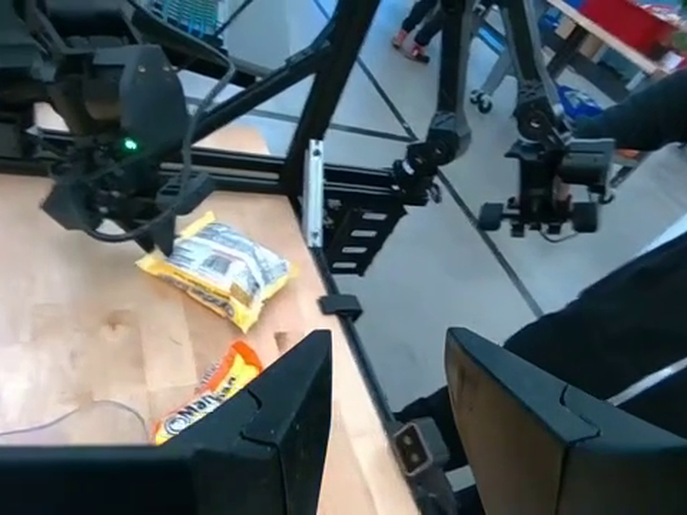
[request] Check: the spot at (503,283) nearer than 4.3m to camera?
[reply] yes
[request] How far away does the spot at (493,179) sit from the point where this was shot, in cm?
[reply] About 319.7cm.
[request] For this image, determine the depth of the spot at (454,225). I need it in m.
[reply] The depth is 2.571m.
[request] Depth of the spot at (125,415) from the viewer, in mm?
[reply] Around 408mm.
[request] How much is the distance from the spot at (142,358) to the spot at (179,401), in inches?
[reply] Somewhere around 2.3in.
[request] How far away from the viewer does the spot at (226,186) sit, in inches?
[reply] Its depth is about 26.6in.
